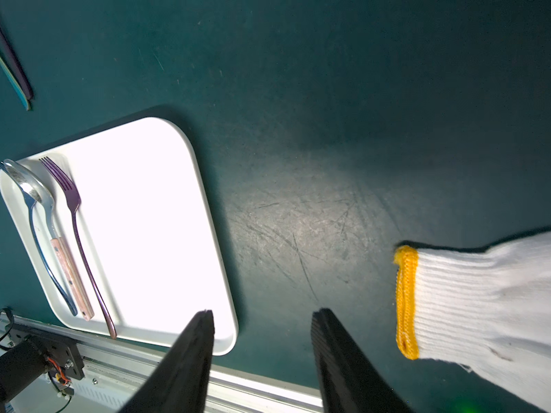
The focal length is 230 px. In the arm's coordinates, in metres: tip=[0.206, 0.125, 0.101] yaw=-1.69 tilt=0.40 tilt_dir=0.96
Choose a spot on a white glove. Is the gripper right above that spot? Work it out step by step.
White glove: pixel (500, 303)
Where the gripper would land: (307, 238)
Offset right in the picture ≈ 0.119 m
Offset up in the picture ≈ -0.018 m
Picture right, in the arm's axes = (cos(yaw), sin(yaw)) = (cos(-1.69), sin(-1.69)) = (-0.119, -0.993)
Picture up, in the arm's axes = (-sin(yaw), cos(yaw)) = (0.993, -0.119)
Move = offset right × picture right + offset up × picture up = 0.119 × (-0.119, -0.993) + (-0.018) × (0.993, -0.119) = (-0.032, -0.116) m
Goal = tip + move = (0.206, 0.125) + (-0.032, -0.116) = (0.174, 0.009) m
Distance to move = √((-0.032)² + (-0.116)²) = 0.120 m
Lined up (within 0.02 m)? 0.120 ≥ 0.02, so no
